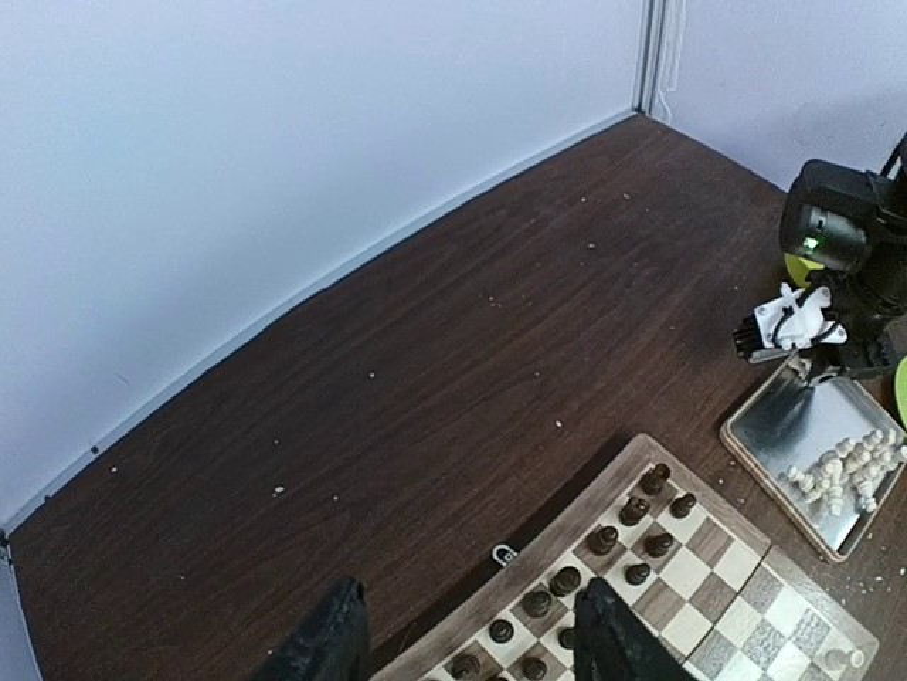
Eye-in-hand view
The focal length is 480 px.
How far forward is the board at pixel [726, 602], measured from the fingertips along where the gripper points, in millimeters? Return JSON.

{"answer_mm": 120}

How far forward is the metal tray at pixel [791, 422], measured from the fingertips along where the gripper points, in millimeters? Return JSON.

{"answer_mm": 257}

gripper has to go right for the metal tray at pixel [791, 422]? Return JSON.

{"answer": true}

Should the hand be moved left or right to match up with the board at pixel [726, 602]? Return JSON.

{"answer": "right"}

